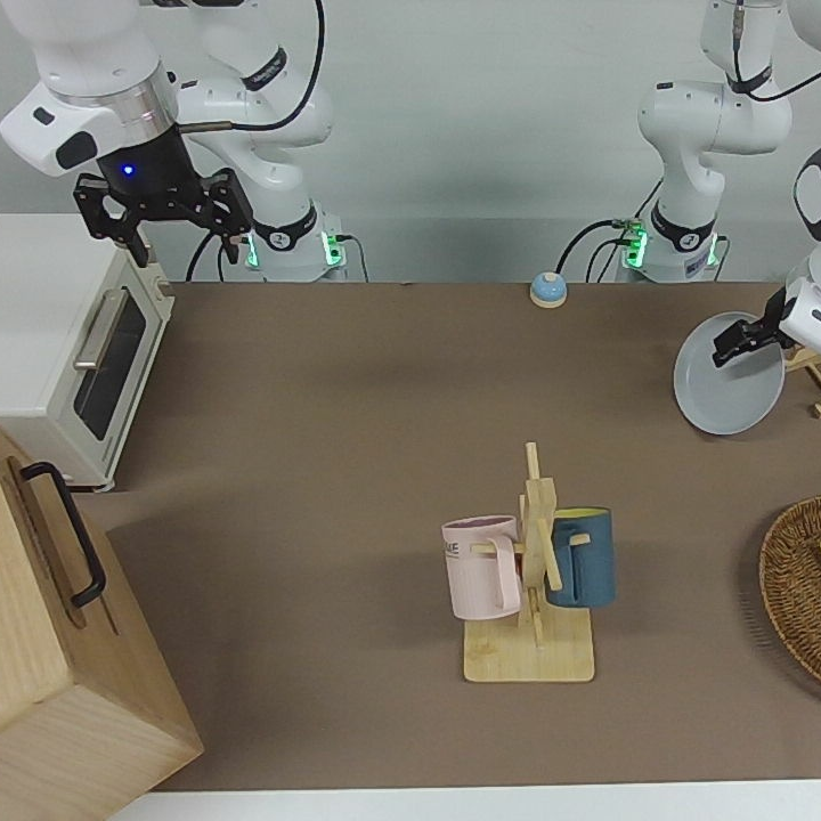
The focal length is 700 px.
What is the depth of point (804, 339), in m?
0.830
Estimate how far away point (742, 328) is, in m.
0.924
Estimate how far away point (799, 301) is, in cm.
83.3
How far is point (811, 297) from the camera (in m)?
0.832
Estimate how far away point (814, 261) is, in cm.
82.8
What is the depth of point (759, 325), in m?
0.936
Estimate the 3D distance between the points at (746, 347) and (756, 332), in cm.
3.5
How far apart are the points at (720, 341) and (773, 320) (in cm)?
7.7
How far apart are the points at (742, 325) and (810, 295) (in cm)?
10.7
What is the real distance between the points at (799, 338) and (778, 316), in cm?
7.8
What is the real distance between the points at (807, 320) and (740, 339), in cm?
11.0
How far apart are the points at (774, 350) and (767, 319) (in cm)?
12.8
